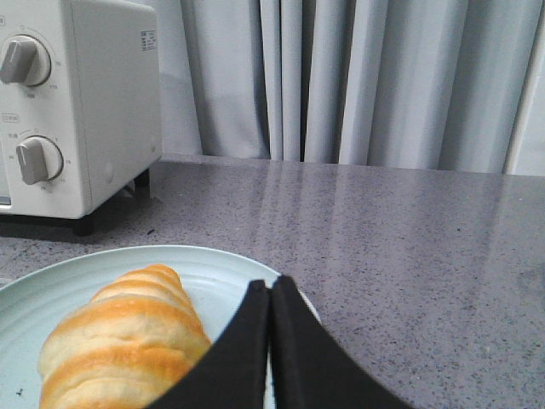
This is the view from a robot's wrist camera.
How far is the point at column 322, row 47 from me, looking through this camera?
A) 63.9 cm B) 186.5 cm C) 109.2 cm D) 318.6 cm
A
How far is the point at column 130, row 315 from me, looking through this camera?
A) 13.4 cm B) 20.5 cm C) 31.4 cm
B
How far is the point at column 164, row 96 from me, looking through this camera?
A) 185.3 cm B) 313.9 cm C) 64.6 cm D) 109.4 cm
C
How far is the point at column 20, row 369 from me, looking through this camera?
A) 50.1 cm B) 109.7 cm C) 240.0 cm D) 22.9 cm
D
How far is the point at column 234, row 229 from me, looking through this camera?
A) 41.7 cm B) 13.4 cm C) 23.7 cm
A
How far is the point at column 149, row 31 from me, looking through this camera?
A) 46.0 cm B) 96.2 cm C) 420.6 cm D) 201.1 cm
A
